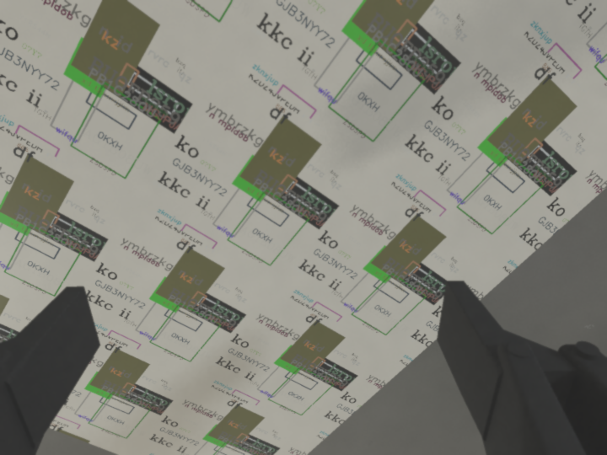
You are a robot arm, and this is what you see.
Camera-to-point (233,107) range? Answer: About 144 mm
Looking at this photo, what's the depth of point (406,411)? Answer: About 218 mm
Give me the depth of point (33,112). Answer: About 142 mm
